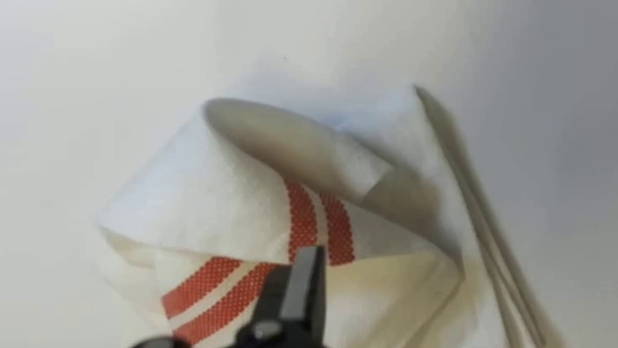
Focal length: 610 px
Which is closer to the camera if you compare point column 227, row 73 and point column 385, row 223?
point column 385, row 223
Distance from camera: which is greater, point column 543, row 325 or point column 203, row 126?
point column 543, row 325
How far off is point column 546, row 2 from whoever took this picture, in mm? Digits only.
232
